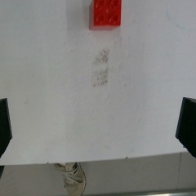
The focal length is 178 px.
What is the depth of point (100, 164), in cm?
95.8
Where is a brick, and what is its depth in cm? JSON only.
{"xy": [105, 13], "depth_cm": 20.2}
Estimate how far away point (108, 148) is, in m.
0.288
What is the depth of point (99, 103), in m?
0.269
